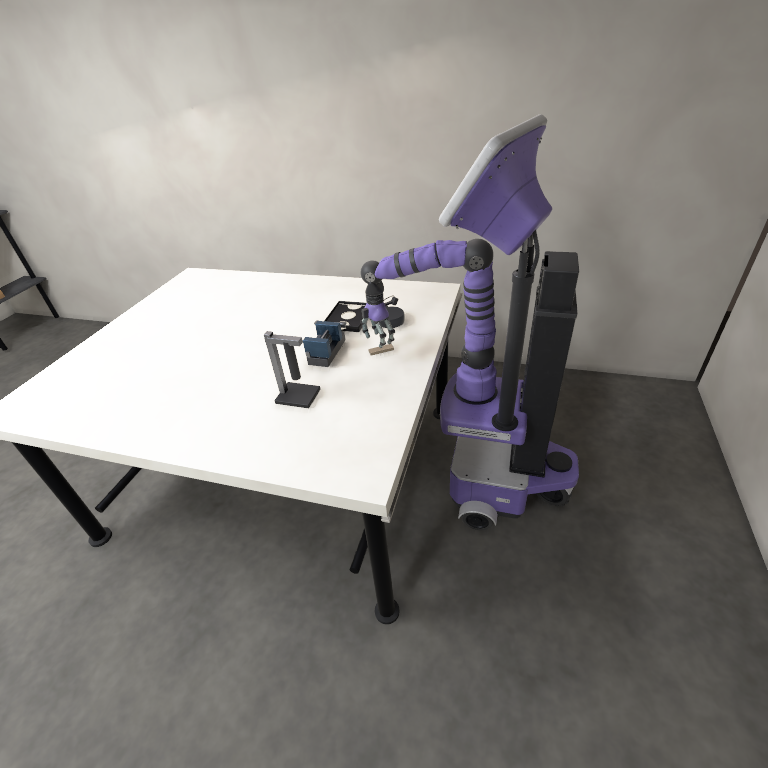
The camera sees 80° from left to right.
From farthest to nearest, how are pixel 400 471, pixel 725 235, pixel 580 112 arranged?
1. pixel 725 235
2. pixel 580 112
3. pixel 400 471

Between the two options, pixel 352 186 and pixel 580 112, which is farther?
pixel 352 186

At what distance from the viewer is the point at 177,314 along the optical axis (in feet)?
6.576

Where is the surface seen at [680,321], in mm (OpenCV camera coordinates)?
(1528, -322, 2337)

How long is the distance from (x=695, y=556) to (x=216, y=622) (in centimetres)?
181.9

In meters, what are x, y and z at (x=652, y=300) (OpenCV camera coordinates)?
(1.368, -0.425, 2.311)

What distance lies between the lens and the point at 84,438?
140.4 cm

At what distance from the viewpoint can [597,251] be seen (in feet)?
7.346

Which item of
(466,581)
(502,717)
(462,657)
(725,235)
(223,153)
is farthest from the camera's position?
(223,153)

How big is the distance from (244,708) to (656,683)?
1.301m

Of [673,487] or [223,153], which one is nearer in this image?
[673,487]

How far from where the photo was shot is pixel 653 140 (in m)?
1.905

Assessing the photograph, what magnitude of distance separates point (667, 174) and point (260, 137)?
1945 millimetres

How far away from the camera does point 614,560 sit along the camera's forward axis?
1.742 meters

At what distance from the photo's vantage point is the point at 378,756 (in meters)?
1.327

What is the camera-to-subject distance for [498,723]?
136.8cm

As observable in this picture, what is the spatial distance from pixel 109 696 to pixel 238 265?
226.8cm

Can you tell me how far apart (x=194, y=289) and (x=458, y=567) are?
1736mm

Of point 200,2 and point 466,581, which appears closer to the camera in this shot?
point 466,581

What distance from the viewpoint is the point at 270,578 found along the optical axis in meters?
1.787

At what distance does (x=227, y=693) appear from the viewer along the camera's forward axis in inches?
58.42

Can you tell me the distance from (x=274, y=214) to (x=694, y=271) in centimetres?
220.2

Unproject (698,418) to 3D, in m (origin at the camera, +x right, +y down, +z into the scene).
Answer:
(1.592, 0.175, 2.295)
